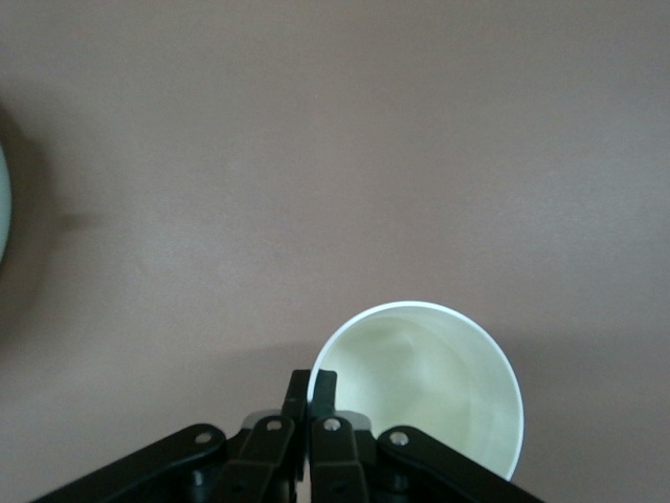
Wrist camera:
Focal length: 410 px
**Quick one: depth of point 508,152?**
0.300 meters

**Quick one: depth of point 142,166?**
0.301 meters

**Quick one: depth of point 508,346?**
0.284 meters

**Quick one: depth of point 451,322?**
0.168 meters

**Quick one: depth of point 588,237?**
0.292 meters

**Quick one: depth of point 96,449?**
0.279 meters

